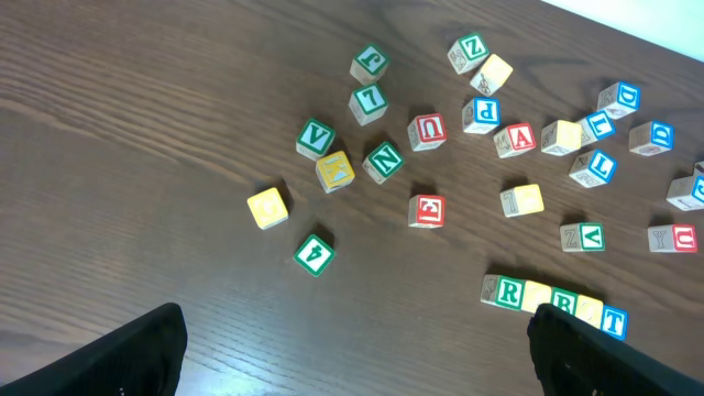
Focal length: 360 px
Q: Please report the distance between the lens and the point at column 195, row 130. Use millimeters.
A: 372 mm
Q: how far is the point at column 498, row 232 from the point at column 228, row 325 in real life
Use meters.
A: 0.304 m
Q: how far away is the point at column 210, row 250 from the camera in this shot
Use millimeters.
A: 355 mm
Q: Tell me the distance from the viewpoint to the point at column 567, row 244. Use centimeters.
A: 40.3 cm
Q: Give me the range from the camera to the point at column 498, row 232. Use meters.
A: 0.403 m
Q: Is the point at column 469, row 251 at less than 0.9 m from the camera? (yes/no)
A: Yes
